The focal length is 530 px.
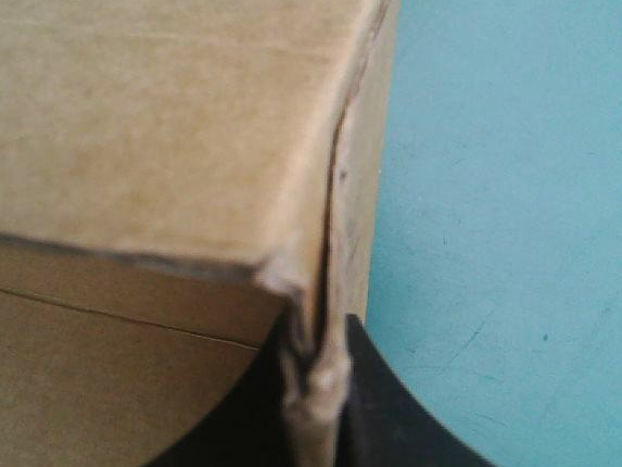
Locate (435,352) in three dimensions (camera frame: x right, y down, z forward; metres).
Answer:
(0.069, 0.065, 0.300)

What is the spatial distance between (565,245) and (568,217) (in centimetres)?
1.6

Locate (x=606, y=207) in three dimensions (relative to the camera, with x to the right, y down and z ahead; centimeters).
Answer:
(16.4, -1.4, 30.0)

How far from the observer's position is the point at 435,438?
0.075 m

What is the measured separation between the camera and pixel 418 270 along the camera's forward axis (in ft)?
1.000

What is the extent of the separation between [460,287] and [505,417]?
0.072 meters

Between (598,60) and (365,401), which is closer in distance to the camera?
(365,401)

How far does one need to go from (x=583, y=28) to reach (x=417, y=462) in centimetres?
31.3

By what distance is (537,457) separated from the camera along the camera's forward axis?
0.292 meters

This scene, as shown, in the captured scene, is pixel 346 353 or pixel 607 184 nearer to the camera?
pixel 346 353

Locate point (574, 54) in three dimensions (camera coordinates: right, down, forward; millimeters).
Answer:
(151, -102, 305)

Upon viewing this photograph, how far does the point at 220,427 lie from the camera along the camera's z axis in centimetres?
7.6

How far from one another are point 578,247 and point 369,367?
0.811 ft

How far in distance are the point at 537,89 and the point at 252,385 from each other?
27.9 centimetres

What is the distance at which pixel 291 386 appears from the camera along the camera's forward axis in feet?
0.290

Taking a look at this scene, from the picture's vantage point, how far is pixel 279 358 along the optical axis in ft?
0.318

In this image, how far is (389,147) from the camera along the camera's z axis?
31.0cm

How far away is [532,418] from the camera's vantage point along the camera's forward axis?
295mm

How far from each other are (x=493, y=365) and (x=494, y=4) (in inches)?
8.11

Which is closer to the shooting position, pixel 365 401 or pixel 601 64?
pixel 365 401

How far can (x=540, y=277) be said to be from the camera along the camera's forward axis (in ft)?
0.984
